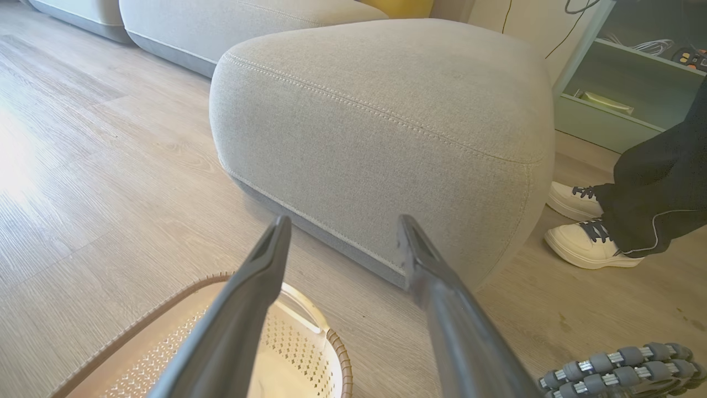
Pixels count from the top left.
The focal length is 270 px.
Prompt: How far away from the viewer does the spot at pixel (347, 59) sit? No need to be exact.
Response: Approximately 41 cm.

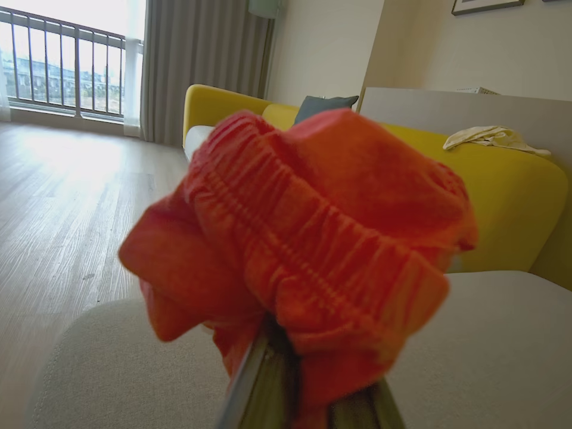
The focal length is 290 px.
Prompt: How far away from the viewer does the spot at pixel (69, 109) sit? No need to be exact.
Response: Approximately 283 cm.

